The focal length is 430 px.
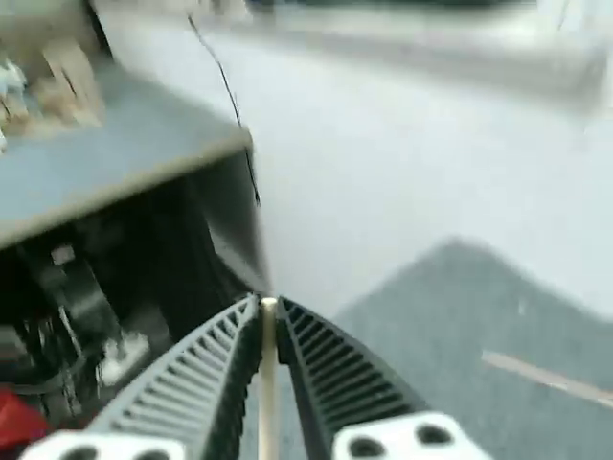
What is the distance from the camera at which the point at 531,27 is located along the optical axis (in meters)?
0.420

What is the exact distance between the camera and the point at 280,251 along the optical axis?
1.125 meters

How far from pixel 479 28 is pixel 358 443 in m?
0.496

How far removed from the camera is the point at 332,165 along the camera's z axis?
0.769 m

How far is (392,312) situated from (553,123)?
0.269m

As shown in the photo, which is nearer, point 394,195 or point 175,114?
point 394,195

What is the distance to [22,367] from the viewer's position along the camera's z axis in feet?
4.082

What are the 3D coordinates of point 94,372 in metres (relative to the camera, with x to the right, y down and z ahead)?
(-0.627, 0.418, 1.292)

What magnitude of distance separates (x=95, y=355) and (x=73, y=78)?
0.807 metres

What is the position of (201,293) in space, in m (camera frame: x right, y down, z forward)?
(-0.316, 0.190, 1.324)

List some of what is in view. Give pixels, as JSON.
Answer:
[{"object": "chopstick", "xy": [266, 403]}]

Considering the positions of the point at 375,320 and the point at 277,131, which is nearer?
the point at 375,320

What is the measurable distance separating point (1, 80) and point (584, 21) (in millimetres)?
1282

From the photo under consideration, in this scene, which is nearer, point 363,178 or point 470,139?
point 470,139

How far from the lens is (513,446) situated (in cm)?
38.9

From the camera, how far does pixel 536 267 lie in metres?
0.533

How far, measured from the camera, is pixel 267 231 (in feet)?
3.707

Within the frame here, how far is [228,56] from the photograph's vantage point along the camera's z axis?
859 mm
